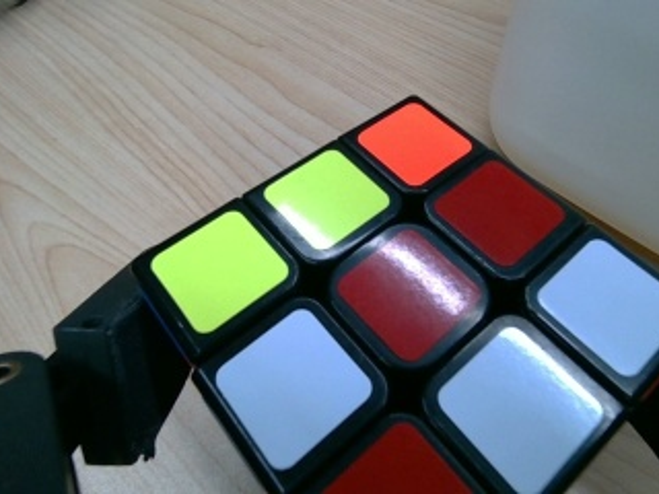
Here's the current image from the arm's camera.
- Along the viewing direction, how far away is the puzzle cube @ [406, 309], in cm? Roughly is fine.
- 7 cm
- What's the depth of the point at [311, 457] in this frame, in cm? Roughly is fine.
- 6 cm
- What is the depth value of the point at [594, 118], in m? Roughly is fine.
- 0.12 m
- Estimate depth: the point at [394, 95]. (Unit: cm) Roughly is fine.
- 20 cm
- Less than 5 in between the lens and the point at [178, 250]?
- yes
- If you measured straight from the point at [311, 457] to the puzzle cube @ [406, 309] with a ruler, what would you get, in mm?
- 25 mm
